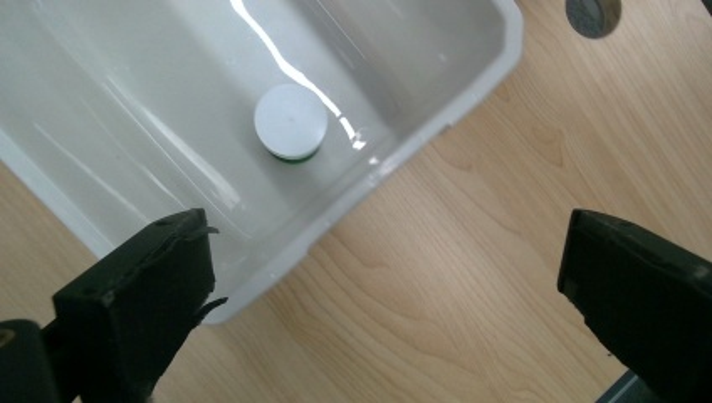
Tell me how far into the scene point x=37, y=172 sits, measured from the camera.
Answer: Approximately 12.2 cm.
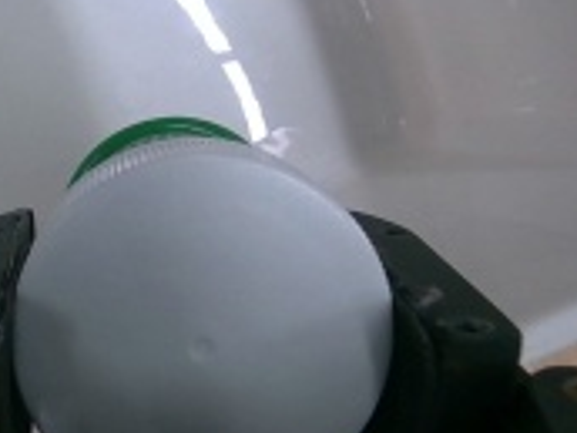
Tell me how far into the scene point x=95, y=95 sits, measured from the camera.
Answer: Approximately 21.1 cm.
